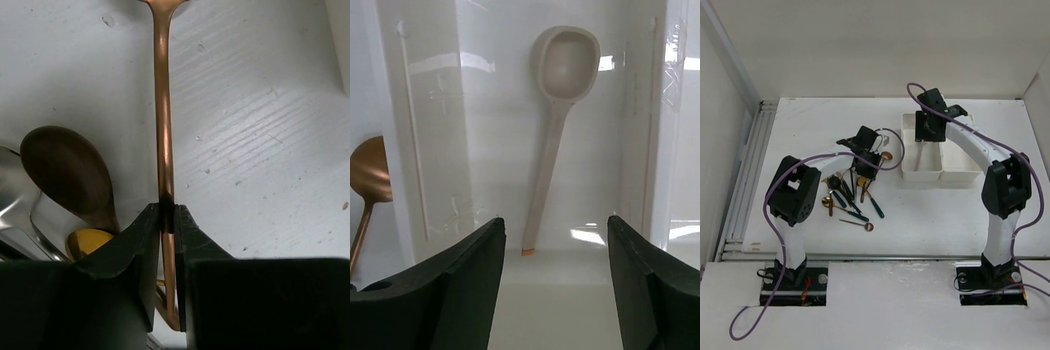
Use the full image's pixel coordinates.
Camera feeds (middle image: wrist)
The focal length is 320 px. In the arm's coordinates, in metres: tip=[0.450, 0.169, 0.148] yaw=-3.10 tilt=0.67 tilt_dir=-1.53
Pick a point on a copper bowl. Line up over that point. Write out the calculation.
Copper bowl: at (370, 175)
Where the gripper would land: (562, 179)
Error right in the picture: about -0.142 m
Error up in the picture: about 0.007 m
Picture right, in the arm's axes = (cos(yaw), sin(yaw)) = (cos(-3.10), sin(-3.10)) = (-0.999, -0.042)
Picture up, in the arm's axes = (-sin(yaw), cos(yaw)) = (0.042, -0.999)
Move = error right * picture right + error up * picture up = -0.142 * (-0.999, -0.042) + 0.007 * (0.042, -0.999) = (0.142, -0.001) m
New position = tip + move = (0.450, 0.169) + (0.142, -0.001) = (0.592, 0.168) m
Length of the move = sqrt(0.142^2 + (-0.001)^2) = 0.142 m
Lined up before moving (within 0.02 m)? 0.142 >= 0.02, so no
